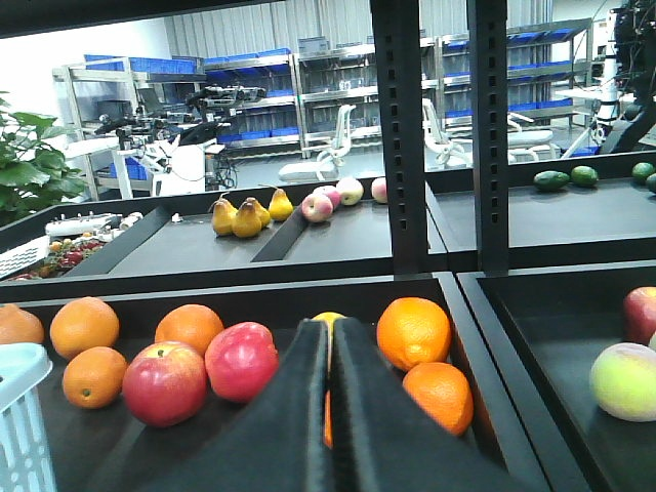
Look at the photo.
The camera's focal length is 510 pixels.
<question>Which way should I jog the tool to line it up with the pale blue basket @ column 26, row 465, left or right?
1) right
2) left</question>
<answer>2</answer>
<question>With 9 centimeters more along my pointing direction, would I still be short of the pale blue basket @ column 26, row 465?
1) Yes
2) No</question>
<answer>1</answer>
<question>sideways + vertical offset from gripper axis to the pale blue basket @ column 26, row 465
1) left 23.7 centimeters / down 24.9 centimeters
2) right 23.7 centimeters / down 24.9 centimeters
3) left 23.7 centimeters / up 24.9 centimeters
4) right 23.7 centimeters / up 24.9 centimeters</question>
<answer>1</answer>
